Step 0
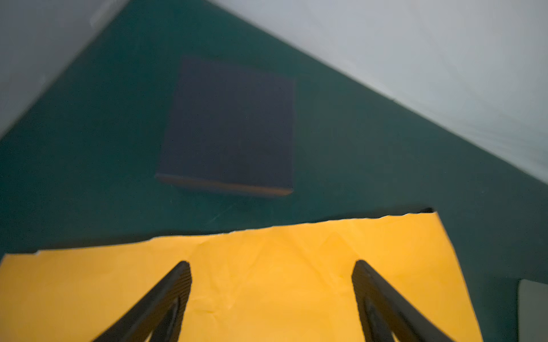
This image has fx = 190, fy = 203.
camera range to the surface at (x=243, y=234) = 24.4 cm.
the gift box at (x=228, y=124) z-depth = 20.3 cm.
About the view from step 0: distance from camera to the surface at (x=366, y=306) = 8.3 cm.
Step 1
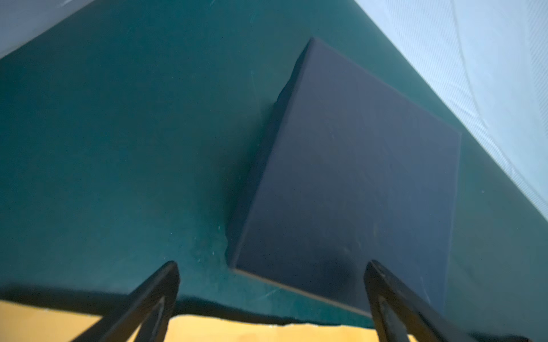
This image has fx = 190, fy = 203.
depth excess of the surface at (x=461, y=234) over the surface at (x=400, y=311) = 16.0 cm.
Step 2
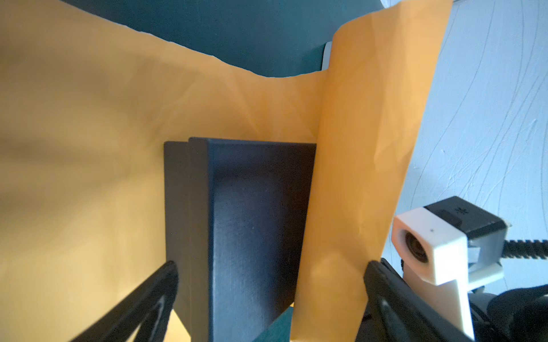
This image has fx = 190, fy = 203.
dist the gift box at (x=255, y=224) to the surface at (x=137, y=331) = 6.5 cm.
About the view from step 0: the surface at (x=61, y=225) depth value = 20.7 cm.
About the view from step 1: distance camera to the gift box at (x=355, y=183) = 10.8 cm.
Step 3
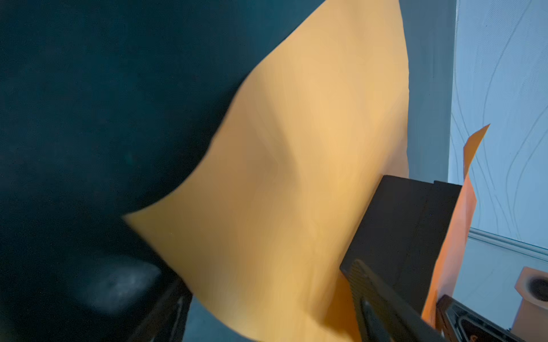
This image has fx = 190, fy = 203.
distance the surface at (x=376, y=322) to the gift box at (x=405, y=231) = 15.0 cm.
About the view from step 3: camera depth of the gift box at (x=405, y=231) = 19.7 cm.
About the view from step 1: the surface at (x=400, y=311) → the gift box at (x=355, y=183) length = 5.6 cm.
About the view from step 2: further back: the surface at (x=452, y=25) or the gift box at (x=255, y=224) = The surface at (x=452, y=25).
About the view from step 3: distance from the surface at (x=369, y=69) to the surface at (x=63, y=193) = 20.6 cm.
